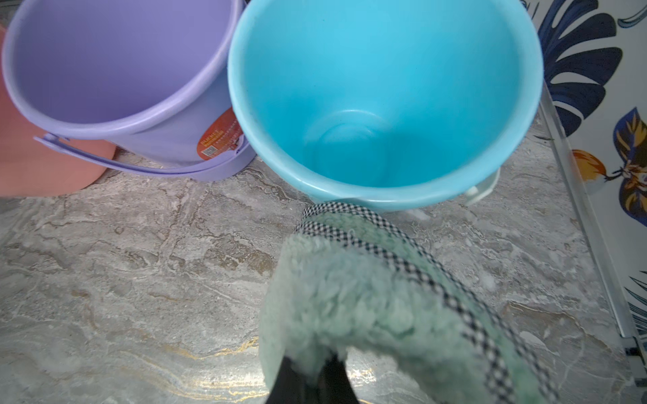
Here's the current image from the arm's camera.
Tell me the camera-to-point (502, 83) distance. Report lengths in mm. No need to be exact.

Roughly 160 millimeters

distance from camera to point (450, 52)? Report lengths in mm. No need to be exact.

Roughly 201 millimeters

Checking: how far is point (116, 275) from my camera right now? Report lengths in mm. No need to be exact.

Roughly 319 millimeters

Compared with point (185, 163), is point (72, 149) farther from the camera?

Nope

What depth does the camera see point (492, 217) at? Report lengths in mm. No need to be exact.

Roughly 307 millimeters

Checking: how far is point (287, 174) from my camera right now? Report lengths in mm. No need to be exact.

Roughly 138 millimeters

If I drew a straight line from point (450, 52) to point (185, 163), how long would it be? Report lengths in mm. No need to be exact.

Roughly 291 millimeters

